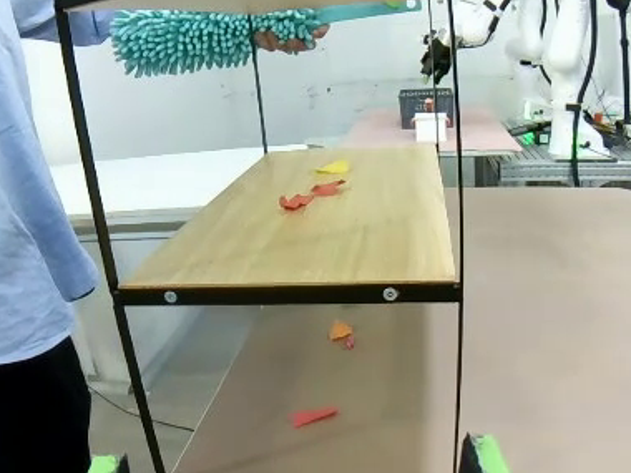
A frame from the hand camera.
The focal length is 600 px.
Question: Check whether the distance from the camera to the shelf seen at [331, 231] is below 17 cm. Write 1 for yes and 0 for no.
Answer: 0

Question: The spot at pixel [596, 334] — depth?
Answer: 55.0 cm

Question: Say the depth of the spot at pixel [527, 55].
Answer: 243.8 cm

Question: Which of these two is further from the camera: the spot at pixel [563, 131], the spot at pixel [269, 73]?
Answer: the spot at pixel [269, 73]

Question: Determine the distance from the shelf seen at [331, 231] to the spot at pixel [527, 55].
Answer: 236.5 cm

